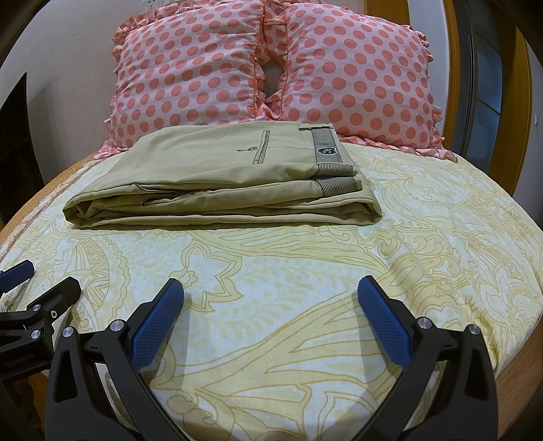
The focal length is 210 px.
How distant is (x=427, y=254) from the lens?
0.122 m

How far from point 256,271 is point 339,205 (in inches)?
3.26

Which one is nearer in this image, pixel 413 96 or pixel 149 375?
pixel 149 375

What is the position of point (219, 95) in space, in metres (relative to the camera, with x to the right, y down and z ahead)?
(-0.111, -0.266, 0.378)

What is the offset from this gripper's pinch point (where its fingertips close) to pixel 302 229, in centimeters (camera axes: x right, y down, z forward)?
(2.2, -3.0, 2.8)

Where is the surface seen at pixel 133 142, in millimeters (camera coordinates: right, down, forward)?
(-344, -196, 413)

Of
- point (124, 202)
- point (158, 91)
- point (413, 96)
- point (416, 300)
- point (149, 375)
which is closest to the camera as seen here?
point (149, 375)

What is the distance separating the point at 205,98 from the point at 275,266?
0.407 meters

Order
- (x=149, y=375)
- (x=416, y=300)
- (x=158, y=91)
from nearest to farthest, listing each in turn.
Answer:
(x=149, y=375) → (x=416, y=300) → (x=158, y=91)

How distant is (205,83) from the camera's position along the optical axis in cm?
36.6

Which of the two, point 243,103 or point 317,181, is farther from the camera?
point 243,103

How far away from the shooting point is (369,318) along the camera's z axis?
0.088 meters

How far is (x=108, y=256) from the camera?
129 mm

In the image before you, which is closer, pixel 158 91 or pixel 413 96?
pixel 413 96

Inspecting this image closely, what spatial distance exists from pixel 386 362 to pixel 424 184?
247mm

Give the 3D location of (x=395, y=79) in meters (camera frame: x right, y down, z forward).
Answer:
(0.265, -0.301, 0.310)

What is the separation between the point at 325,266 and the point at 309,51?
438 millimetres

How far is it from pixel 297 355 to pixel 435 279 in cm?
10.1

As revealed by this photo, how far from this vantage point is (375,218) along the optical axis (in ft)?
0.532

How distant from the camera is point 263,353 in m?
0.083

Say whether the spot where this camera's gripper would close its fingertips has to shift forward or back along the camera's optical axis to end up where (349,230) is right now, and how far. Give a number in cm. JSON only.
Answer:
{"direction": "forward", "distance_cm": 2.6}

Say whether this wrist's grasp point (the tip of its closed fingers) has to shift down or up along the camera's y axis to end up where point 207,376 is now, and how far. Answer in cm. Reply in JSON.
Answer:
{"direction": "down", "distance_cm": 3.4}

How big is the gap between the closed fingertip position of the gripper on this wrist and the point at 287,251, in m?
0.021

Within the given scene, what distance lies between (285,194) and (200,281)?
9.0 cm

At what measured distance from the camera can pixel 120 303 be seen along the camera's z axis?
99mm

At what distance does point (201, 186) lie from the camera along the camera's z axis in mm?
160

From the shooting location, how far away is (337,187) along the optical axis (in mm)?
164
